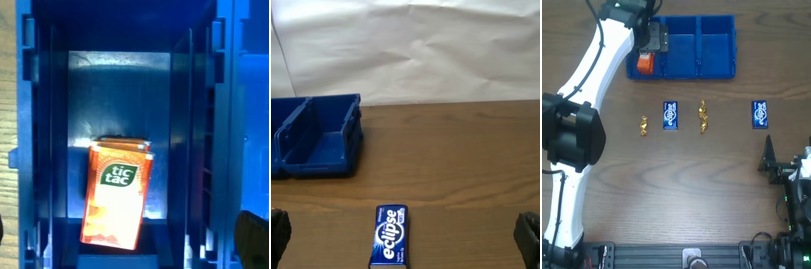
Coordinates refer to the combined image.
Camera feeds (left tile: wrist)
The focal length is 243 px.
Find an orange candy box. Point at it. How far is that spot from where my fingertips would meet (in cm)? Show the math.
Where the fingertips would meet: at (113, 224), depth ~ 9.6 cm
Orange candy box: at (116, 196), depth ~ 14.5 cm
Ahead = object depth - fingertip depth = 14.5 - 9.6 = 4.9 cm
Right of the fingertips ~ 0.2 cm
Down from the fingertips ~ 0.1 cm
Total distance = sqrt(ahead**2 + right**2 + down**2) = sqrt(4.9**2 + 0.2**2 + 0.1**2) = 4.9 cm
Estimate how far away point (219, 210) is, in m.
0.113
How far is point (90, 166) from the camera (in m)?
0.147
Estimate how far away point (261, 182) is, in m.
0.193
